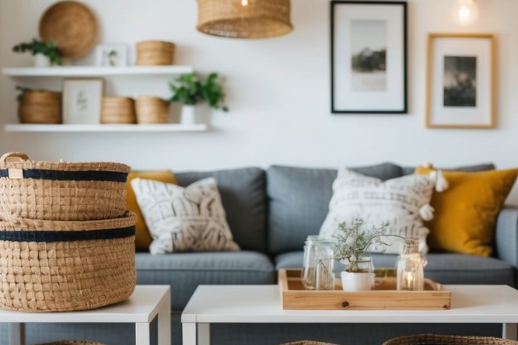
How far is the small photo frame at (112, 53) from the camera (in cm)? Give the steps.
Endpoints: (94, 55), (129, 55)
Physical span ≈ 18.2 cm
Apparent span = 129 − 94 = 35 px
Focal length ≈ 690 px
Depth = focal length × physical span ÷ apparent span = 690 × 18.2 ÷ 35 = 358.8 cm
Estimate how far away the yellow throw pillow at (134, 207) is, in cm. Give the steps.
Endpoints: (146, 171), (146, 251)
Physical span ≈ 35.8 cm
Apparent span = 251 − 171 = 80 px
Depth = focal length × physical span ÷ apparent span = 690 × 35.8 ÷ 80 = 308.8 cm
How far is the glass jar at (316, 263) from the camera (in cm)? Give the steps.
Endpoints: (317, 235), (317, 290)
Physical span ≈ 16.4 cm
Apparent span = 290 − 235 = 55 px
Depth = focal length × physical span ÷ apparent span = 690 × 16.4 ÷ 55 = 205.7 cm
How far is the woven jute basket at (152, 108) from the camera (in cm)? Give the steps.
Endpoints: (135, 109), (169, 109)
Physical span ≈ 17.5 cm
Apparent span = 169 − 135 = 34 px
Depth = focal length × physical span ÷ apparent span = 690 × 17.5 ÷ 34 = 355.1 cm
